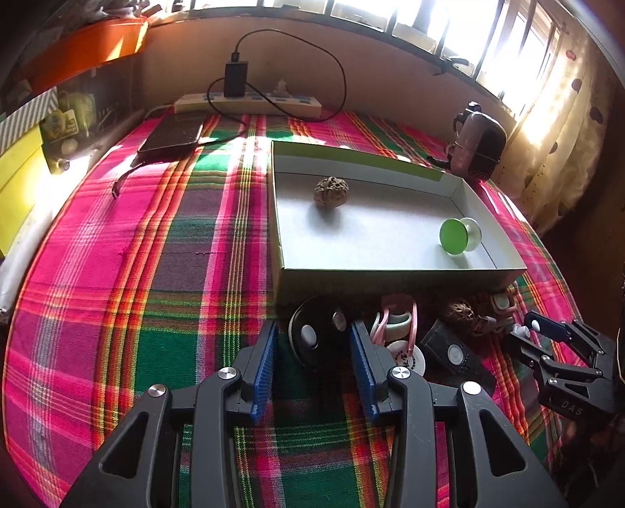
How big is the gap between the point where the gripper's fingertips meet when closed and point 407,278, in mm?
62

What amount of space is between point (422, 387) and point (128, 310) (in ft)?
0.512

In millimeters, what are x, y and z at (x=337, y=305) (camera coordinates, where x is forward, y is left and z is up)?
(124, -13, -21)

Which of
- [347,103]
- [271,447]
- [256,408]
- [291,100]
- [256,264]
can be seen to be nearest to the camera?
[256,408]

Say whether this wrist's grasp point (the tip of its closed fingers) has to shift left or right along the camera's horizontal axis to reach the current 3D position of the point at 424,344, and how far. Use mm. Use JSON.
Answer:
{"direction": "right", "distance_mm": 62}

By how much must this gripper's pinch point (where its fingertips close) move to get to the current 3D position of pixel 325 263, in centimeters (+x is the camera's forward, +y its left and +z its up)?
(3.3, -0.9, 3.6)

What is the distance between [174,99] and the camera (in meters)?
0.357

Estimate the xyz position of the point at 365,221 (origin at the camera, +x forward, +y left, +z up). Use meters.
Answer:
(0.202, -0.046, 0.038)

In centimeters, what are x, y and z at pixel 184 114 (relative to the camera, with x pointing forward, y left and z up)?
(28.5, 20.1, 23.8)

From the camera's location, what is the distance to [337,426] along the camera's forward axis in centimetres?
10.3

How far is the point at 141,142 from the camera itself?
9.15 inches

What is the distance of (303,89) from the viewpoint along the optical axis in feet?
1.350

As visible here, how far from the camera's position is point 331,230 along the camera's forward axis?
185mm

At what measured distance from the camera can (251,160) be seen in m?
0.232

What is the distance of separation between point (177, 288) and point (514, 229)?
0.467 metres

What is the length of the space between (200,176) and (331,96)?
39.5cm

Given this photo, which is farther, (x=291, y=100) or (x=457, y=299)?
(x=291, y=100)

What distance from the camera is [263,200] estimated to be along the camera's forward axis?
19.3 centimetres

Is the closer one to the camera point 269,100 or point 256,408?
point 256,408

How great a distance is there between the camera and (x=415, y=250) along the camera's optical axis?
194 millimetres

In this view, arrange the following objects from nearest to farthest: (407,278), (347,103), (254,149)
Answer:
(407,278)
(254,149)
(347,103)

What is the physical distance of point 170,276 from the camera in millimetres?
135

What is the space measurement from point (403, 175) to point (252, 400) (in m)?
0.257

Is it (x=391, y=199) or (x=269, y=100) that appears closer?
(x=391, y=199)

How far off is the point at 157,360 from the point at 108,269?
7.9 centimetres

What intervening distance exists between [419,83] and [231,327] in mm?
619

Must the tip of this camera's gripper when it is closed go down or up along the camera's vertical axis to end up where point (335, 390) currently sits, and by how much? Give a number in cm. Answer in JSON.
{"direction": "down", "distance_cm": 3.1}
